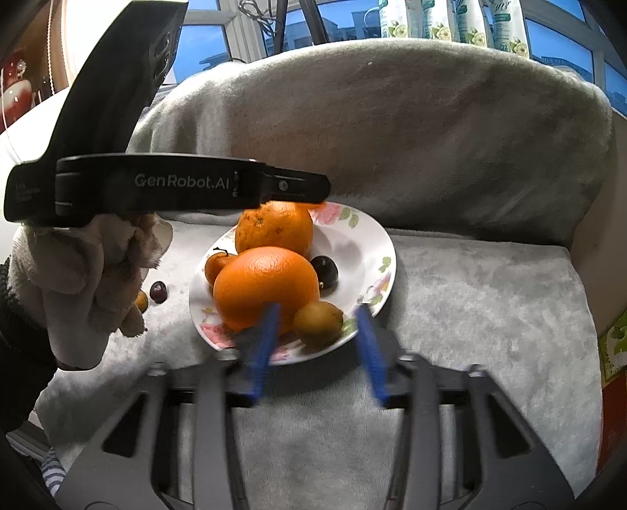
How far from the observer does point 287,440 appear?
4.48 inches

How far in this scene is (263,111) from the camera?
0.204m

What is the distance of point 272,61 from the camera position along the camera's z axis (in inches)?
6.97

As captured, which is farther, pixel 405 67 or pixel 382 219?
pixel 382 219

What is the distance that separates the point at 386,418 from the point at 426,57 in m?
0.259

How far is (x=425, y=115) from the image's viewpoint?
0.542 ft

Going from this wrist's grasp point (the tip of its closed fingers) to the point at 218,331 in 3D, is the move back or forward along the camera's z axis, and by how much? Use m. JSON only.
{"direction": "forward", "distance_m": 0.032}

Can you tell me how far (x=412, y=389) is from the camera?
0.198ft

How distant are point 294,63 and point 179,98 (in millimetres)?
166

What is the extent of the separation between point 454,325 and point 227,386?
0.160m

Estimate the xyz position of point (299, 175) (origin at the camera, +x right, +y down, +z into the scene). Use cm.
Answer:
(-0.9, -4.0, 12.9)

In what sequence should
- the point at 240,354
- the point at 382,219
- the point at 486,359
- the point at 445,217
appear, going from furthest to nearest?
1. the point at 382,219
2. the point at 445,217
3. the point at 486,359
4. the point at 240,354

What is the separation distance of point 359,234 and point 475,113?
155mm

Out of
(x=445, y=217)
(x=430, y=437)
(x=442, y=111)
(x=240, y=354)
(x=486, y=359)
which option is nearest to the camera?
(x=430, y=437)

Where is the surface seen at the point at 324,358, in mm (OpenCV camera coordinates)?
(6, 78, 157)

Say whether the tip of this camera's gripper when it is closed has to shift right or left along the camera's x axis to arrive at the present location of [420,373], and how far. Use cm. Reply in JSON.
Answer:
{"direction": "right", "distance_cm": 3.3}

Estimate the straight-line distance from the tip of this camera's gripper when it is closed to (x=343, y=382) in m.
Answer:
0.056

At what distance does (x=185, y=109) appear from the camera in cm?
23.0

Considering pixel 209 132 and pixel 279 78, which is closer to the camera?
pixel 279 78

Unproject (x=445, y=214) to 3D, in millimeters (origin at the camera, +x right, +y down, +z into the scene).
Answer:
(131, -33, 217)

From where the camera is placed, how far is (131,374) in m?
0.157

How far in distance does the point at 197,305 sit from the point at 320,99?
20.6cm

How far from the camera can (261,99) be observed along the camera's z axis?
0.196m

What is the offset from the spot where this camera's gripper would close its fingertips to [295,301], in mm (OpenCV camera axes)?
(-13, -4, 16)

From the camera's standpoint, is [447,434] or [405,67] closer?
[447,434]

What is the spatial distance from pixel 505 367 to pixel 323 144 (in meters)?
0.244

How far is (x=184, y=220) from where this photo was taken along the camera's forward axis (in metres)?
0.358
